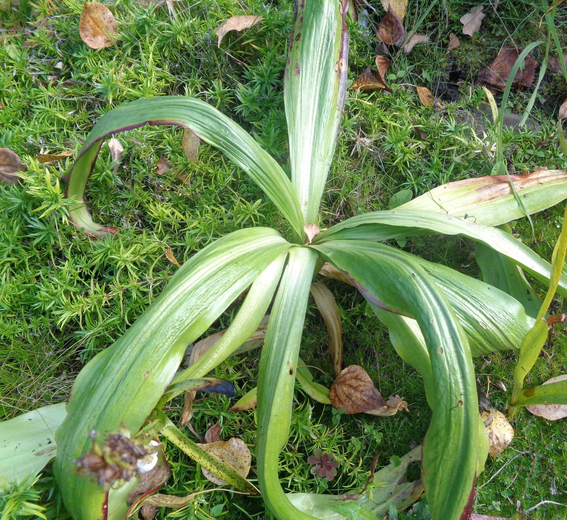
[request] Estimate how far from the lens the yellow fallen leaf @ 235,25 is. Use centimeters.
[reply] 69.7 cm
[request] I want to know how far the leaf with brown tip @ 355,391 is from the camera. Use centimeters.
[reply] 60.7 cm
[request] Depth to the long green leaf @ 205,131, please. Use centimeters.
[reply] 58.2 cm
[request] Please determine whether the yellowing leaf @ 228,457 is closer to the camera than the decaying leaf fragment @ 505,69. True or false?
[reply] true
[request] Distance from the dried brown leaf on ground @ 330,321 to the decaying leaf fragment @ 505,69? Use centimeters.
[reply] 42.7 cm
[request] depth from camera for the spot at pixel 410,106
Use centimeters.
[reply] 73.1 cm
[request] Camera distance of the dried brown leaf on ground @ 330,321? Use centimeters.
[reply] 61.8 cm
